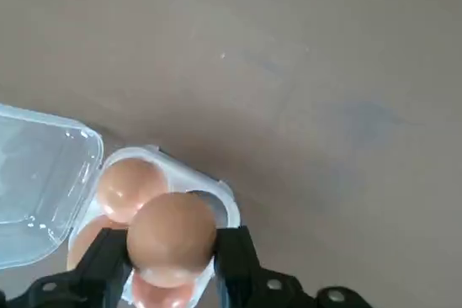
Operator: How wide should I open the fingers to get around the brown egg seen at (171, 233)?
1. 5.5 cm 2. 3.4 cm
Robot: 2
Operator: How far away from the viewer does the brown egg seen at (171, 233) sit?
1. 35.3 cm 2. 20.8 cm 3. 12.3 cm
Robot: 3
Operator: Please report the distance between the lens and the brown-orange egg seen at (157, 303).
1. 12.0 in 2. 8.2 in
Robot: 2
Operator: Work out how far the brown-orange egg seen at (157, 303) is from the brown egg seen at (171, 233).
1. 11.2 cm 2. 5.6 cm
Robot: 1
